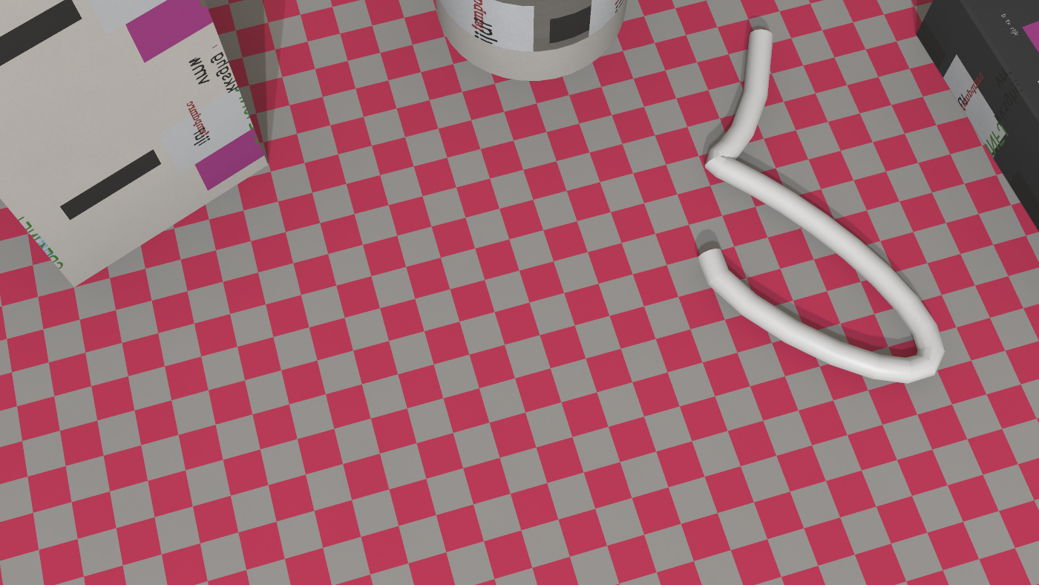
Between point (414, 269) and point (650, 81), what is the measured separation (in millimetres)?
86

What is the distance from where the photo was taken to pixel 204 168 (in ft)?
1.092

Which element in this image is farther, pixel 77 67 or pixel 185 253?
pixel 185 253

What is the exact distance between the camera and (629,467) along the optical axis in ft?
1.050

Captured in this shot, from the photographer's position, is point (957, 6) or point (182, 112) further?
point (957, 6)

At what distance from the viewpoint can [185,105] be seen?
0.306 metres

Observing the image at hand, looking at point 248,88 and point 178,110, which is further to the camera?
point 248,88

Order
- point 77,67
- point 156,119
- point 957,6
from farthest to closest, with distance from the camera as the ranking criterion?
point 957,6 > point 156,119 > point 77,67

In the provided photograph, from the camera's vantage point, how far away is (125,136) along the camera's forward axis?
301 millimetres

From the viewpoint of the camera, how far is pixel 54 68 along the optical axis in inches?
10.55

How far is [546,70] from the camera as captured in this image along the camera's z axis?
35.8cm

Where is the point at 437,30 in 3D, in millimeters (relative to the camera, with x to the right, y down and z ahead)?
(-23, -75, 369)

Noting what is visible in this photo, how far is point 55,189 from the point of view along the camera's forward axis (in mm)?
300

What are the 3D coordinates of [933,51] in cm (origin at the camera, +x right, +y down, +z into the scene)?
(11.6, -6.7, 36.1)

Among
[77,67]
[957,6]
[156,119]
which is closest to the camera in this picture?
[77,67]

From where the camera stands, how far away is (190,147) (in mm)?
321

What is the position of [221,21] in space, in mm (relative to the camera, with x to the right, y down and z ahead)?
(-85, -77, 370)

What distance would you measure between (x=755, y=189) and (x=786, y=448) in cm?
7.0

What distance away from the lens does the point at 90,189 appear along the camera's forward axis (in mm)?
309

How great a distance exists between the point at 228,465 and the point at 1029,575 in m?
0.196

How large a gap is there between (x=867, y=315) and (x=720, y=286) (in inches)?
1.55

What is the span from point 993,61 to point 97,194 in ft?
0.749

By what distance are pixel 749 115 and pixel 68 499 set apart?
202mm
